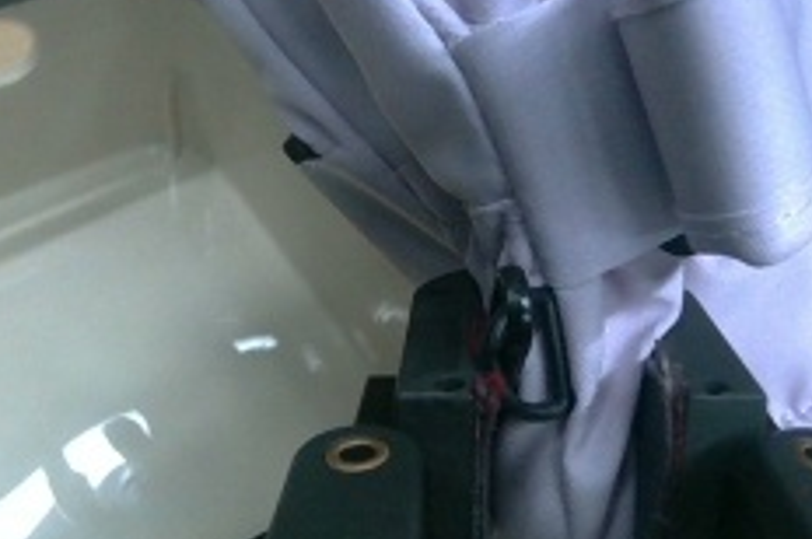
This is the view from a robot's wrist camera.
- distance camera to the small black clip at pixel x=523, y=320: 0.082 m
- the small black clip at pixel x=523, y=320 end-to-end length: 0.017 m
